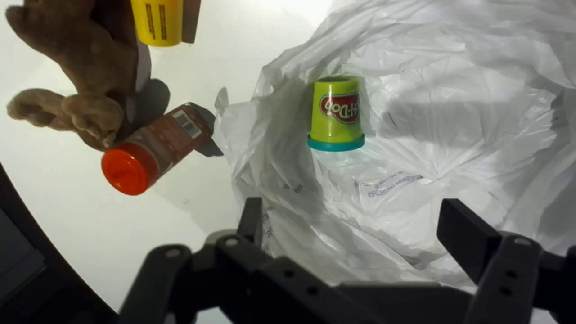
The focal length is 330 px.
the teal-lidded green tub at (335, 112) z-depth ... 26.7 cm
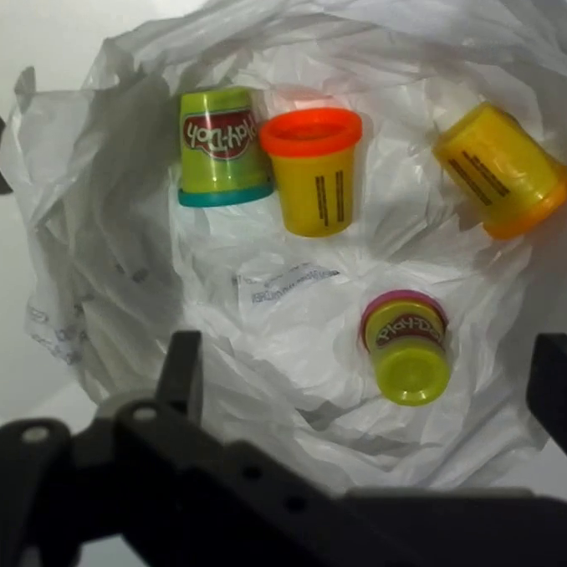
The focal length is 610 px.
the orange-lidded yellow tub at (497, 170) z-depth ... 29.1 cm
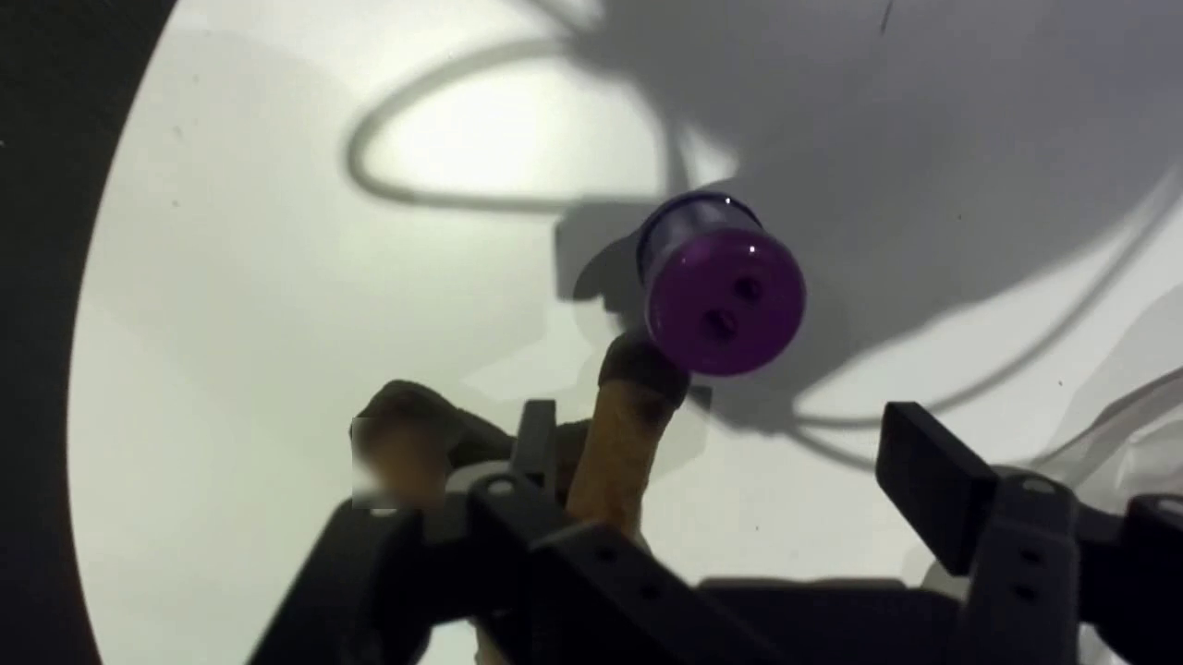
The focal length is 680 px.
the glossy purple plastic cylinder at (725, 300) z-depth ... 18.3 cm
